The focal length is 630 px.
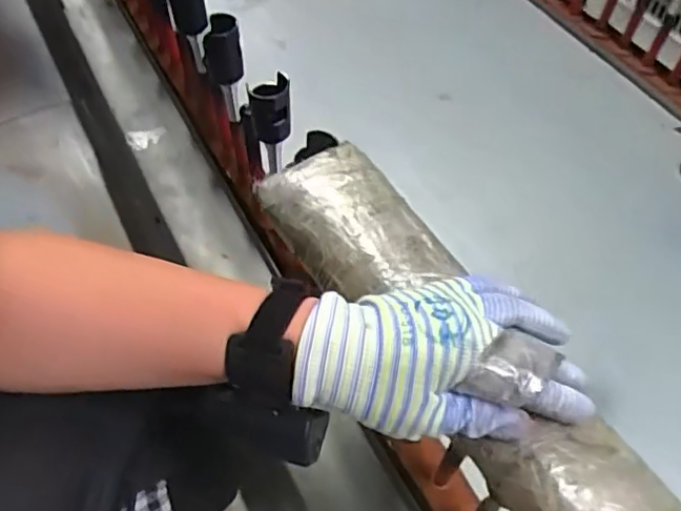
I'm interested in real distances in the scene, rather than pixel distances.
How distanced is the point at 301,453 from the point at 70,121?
3.671ft

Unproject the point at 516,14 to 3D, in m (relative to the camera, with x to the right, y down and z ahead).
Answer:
(0.327, -0.448, 1.163)

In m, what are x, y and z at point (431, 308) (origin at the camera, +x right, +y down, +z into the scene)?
(0.049, 0.029, 0.341)

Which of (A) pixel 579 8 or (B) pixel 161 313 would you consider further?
(A) pixel 579 8

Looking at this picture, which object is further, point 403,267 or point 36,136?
point 36,136

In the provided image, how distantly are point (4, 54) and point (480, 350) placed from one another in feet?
4.638

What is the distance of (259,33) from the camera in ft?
3.629

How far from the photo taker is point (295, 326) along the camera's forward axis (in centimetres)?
33.7

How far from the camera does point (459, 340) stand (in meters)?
0.320

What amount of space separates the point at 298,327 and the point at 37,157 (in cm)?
108.0

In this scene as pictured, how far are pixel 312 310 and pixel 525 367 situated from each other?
118mm

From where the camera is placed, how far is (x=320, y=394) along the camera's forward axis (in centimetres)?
33.0

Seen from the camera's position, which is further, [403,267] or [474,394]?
[403,267]

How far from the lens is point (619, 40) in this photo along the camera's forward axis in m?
1.061

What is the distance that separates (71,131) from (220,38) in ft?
2.280

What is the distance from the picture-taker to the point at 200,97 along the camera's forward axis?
934mm

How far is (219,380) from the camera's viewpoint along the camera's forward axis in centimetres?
34.9

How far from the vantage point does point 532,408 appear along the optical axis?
13.24 inches

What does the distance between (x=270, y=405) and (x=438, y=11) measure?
99.2 centimetres

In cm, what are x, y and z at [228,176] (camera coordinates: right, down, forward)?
(-15.7, -11.1, 87.5)

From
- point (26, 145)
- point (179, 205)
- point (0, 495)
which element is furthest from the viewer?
point (26, 145)

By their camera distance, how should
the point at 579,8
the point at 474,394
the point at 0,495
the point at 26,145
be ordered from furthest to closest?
the point at 26,145, the point at 579,8, the point at 0,495, the point at 474,394

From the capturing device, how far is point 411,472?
632 mm
